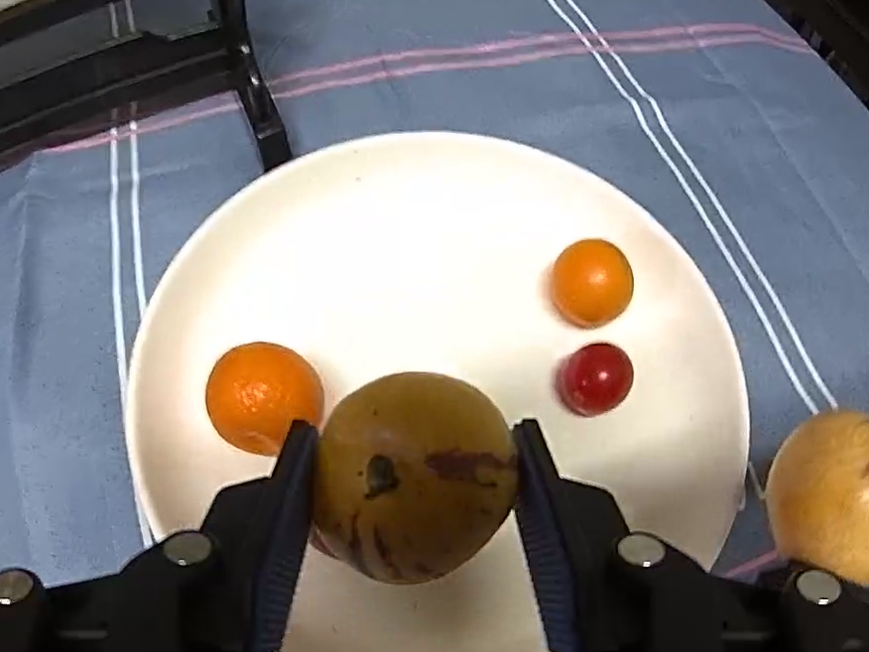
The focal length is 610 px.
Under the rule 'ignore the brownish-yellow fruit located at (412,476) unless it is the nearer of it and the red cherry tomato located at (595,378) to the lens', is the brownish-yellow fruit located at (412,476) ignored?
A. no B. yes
A
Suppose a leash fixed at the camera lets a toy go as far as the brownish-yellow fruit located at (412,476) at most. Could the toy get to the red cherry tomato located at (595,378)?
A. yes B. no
B
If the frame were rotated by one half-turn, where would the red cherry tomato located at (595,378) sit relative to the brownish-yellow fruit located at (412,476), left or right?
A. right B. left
B
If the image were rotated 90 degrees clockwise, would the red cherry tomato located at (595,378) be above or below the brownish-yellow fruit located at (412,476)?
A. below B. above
A
